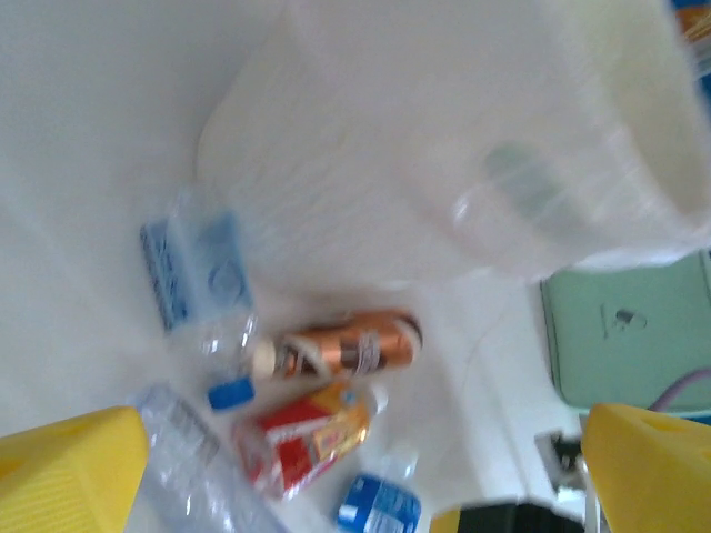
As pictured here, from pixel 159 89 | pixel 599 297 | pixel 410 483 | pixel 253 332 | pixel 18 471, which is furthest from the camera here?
pixel 599 297

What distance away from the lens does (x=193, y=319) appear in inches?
11.29

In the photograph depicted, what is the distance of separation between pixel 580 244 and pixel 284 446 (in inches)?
9.02

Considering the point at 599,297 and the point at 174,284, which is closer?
the point at 174,284

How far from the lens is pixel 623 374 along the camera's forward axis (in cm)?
60.9

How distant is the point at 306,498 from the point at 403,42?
1.147ft

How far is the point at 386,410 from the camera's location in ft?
1.467

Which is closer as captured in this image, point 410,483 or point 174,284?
point 174,284

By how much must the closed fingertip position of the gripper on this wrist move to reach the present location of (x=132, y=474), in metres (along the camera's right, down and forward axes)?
(-0.048, 0.009, -0.004)

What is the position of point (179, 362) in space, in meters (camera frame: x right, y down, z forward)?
(-0.132, 0.072, 0.324)

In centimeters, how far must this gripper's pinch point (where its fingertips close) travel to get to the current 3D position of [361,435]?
27.9

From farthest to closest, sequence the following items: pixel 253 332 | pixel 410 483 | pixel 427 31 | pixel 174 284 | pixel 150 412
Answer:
pixel 410 483, pixel 253 332, pixel 174 284, pixel 150 412, pixel 427 31

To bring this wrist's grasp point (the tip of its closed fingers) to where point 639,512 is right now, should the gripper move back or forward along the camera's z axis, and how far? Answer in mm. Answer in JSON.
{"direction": "back", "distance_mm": 17}

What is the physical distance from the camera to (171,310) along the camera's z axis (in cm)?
29.2

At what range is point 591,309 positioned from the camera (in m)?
0.657

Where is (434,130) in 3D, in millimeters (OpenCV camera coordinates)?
(33, -57, 183)

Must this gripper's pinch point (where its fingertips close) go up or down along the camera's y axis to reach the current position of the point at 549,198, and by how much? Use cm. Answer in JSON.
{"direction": "up", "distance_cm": 6.3}

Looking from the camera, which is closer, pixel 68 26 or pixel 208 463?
pixel 208 463

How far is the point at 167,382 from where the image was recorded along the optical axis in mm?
315

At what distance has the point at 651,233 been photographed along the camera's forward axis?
0.621 ft

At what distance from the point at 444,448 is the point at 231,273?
1.084 feet

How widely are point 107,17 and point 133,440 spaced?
38.3 cm

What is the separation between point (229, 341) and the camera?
30.2cm

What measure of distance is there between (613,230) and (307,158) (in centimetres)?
15.9

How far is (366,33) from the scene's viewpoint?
0.614 ft

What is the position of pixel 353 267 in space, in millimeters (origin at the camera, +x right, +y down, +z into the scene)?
(-2, 1, 300)

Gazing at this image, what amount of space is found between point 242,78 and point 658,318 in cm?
60.5
